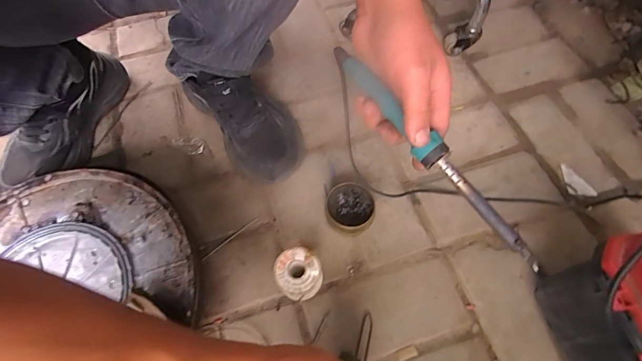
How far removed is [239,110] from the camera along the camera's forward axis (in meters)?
0.45

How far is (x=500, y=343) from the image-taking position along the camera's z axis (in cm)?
38.4

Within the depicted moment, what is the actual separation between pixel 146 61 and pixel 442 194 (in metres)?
0.56

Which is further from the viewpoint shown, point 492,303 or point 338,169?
point 338,169

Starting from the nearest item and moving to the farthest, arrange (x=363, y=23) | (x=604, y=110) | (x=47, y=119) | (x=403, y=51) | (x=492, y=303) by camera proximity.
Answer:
(x=403, y=51) < (x=363, y=23) < (x=492, y=303) < (x=47, y=119) < (x=604, y=110)

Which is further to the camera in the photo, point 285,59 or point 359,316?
point 285,59

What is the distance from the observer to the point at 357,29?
286 mm

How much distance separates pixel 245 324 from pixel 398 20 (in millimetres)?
369

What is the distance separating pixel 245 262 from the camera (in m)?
0.44

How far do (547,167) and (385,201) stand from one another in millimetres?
251

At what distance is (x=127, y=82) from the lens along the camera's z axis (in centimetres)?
57.8

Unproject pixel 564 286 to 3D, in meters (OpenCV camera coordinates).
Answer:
(0.256, 0.111, 0.350)

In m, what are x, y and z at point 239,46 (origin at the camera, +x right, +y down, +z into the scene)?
(-0.084, -0.138, 0.343)

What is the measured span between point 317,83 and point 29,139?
0.43 m

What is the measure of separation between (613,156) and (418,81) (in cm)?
45.1

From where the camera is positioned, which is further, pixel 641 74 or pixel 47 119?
pixel 641 74

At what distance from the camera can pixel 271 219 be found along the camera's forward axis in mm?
466

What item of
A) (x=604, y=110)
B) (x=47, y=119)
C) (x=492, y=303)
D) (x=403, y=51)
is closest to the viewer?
(x=403, y=51)

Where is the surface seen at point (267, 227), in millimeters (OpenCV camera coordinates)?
(-74, 65, 462)

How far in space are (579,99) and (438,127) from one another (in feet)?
1.38

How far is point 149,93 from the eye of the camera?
57.5 centimetres

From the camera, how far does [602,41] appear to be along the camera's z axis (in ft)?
1.99

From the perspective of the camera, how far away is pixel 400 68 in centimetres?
25.6
